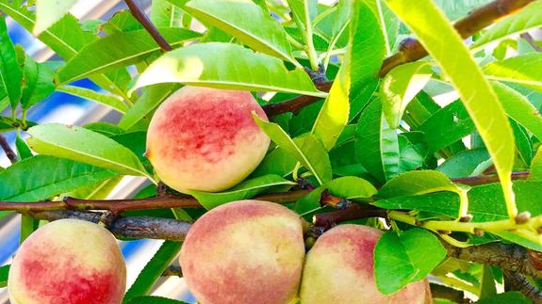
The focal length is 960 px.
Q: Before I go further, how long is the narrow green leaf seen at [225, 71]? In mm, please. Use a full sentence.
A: Measured end to end, the narrow green leaf seen at [225, 71] is approximately 84mm.
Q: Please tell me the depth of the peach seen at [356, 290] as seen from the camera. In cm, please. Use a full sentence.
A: The camera sees the peach seen at [356, 290] at a depth of 47cm.
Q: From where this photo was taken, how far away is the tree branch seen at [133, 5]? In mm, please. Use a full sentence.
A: Along the camera's viewing axis, the tree branch seen at [133, 5] is 538mm out.
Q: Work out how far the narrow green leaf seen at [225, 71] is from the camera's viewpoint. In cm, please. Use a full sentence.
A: The distance between the lens and the narrow green leaf seen at [225, 71] is 45cm.
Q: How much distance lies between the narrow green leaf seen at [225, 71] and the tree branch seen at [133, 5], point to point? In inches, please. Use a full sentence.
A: The segment joining the narrow green leaf seen at [225, 71] and the tree branch seen at [133, 5] has a length of 4in.
